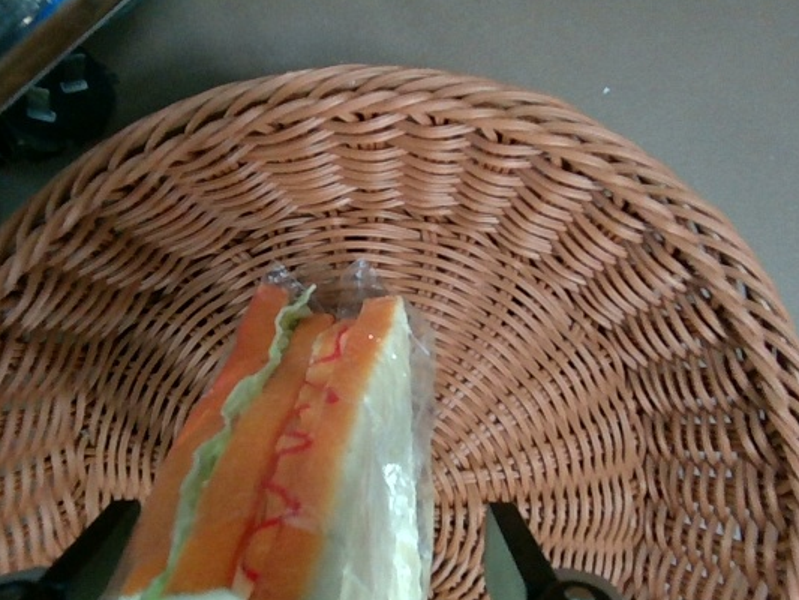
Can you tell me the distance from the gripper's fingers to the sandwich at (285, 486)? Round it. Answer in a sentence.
The Euclidean distance from the gripper fingertips to the sandwich at (285, 486) is 0.05 m.

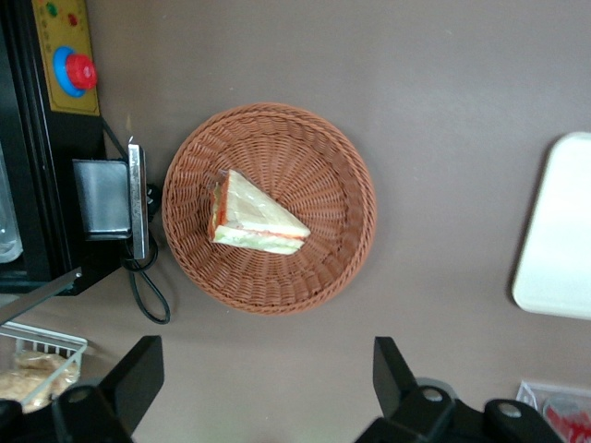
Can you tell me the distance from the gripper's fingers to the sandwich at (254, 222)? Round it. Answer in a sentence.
The Euclidean distance from the gripper fingertips to the sandwich at (254, 222) is 0.28 m.

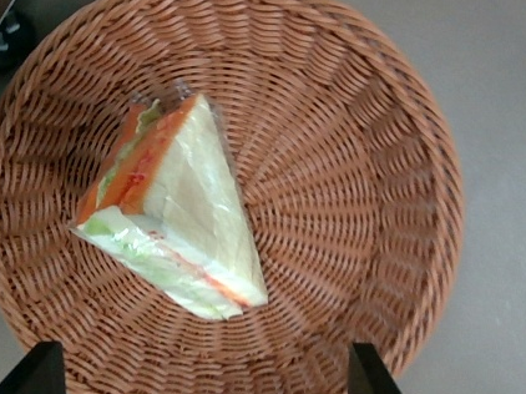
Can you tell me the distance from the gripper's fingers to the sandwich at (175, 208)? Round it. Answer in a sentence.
The Euclidean distance from the gripper fingertips to the sandwich at (175, 208) is 0.08 m.

